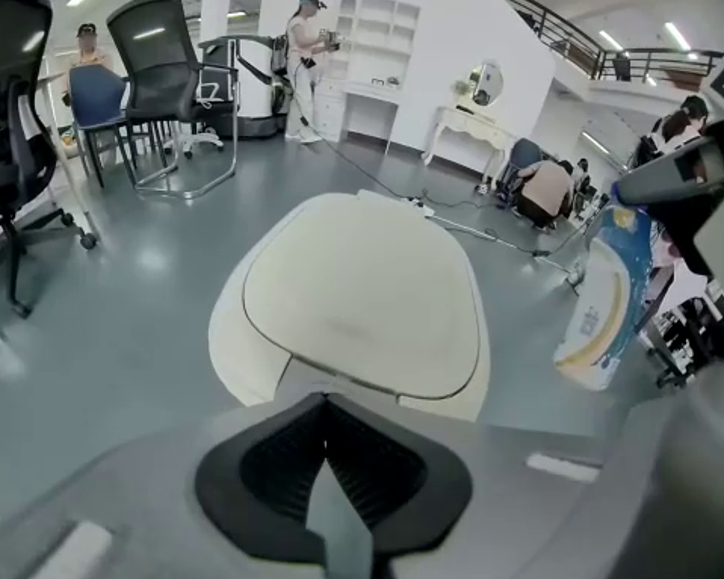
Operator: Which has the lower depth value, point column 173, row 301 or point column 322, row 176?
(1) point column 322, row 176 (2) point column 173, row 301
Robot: (2)
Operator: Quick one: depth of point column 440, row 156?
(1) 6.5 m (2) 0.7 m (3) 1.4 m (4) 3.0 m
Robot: (4)
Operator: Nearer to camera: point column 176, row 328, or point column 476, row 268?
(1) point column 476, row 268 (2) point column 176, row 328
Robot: (2)
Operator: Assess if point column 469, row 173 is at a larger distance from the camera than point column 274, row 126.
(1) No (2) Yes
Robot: (2)
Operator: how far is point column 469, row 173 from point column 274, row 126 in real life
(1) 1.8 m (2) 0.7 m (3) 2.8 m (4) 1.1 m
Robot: (3)
